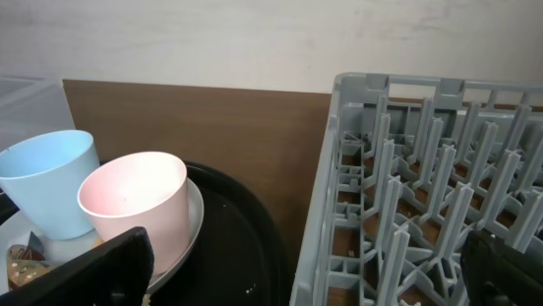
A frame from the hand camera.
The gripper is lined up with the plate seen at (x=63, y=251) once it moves 0.221 m left and 0.153 m down.
